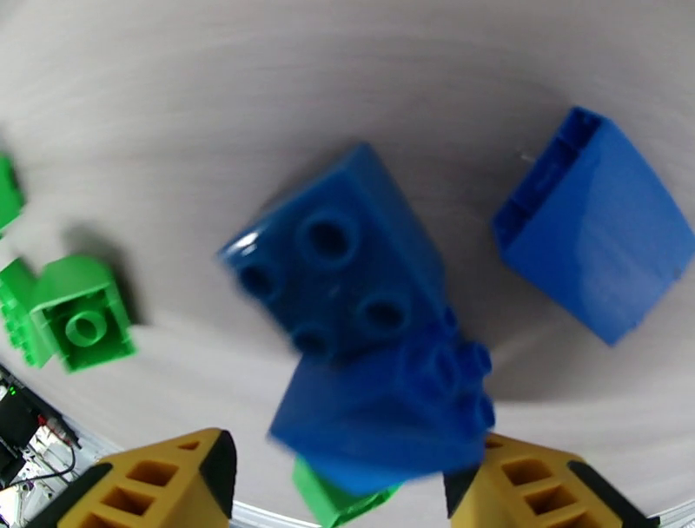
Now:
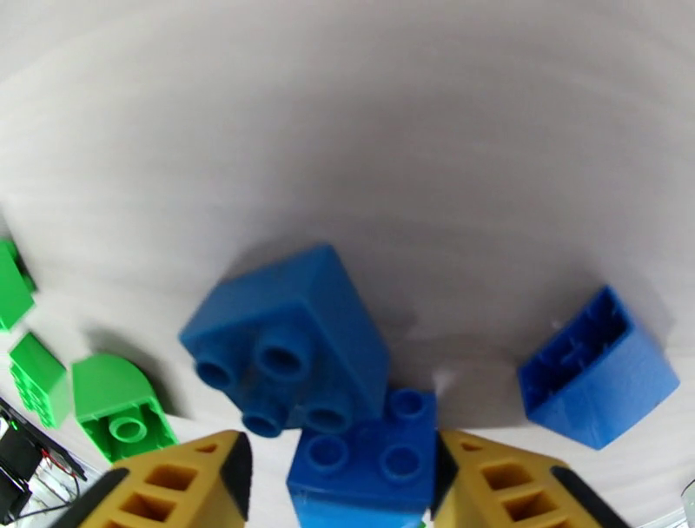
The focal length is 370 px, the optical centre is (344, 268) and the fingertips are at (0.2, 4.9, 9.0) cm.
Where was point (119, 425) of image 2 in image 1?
[75, 324]
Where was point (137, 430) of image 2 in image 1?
[94, 331]
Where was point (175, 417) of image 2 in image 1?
[139, 327]
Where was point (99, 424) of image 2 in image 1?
[57, 325]
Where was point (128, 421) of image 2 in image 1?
[83, 317]
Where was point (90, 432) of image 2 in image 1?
[51, 336]
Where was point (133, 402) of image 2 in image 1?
[88, 292]
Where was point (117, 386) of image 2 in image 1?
[79, 278]
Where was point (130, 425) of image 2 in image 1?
[86, 324]
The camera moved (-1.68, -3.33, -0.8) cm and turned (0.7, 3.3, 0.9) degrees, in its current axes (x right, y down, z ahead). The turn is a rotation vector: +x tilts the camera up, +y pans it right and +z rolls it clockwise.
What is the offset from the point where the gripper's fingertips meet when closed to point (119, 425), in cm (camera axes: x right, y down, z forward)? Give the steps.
Match in image 1: (75, 324)
Lens distortion: too large to triangulate
Estimated depth ~ 10.2 cm
Right of the camera ~ -8.0 cm
Down from the camera ~ 5.6 cm
From the fingertips = (right, down, depth) - fingertips = (-8.0, 5.6, 10.2) - (0.2, 4.9, 9.0) = (-8.2, 0.7, 1.2) cm
Between the fingers? no
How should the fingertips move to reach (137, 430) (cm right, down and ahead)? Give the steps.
Match in image 1: (94, 331)
Lens distortion: too large to triangulate
Estimated depth ~ 10.4 cm
Right of the camera ~ -7.3 cm
Down from the camera ~ 5.7 cm
From the fingertips = (right, down, depth) - fingertips = (-7.3, 5.7, 10.4) - (0.2, 4.9, 9.0) = (-7.5, 0.8, 1.4) cm
Between the fingers? no
